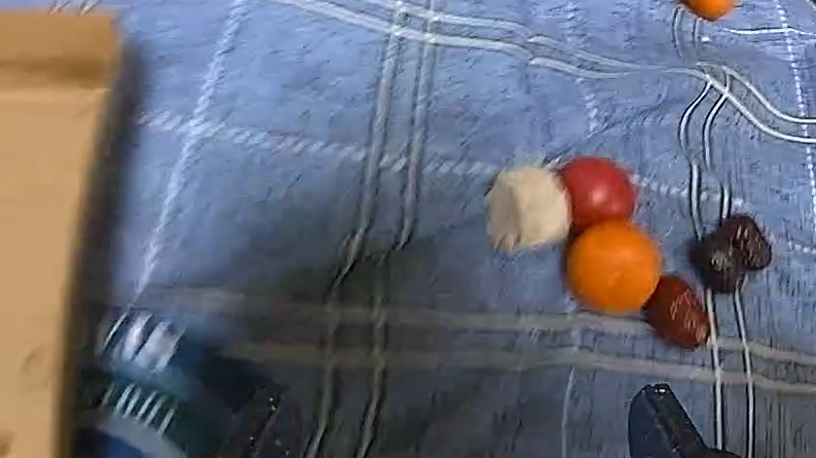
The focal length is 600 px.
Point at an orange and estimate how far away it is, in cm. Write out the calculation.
Position in the image: (612, 263)
Edges: (566, 266), (661, 266)
Size in pixels = 661 - 566 = 95 px
Actual size: about 3.5 cm
Depth = focal length * actual size / size in pixels = 600 * 3.5 / 95 = 22.1 cm
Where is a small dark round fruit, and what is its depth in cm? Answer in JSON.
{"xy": [676, 311], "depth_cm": 21.2}
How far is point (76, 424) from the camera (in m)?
0.145
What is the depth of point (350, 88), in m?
0.230
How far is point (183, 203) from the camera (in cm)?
18.9
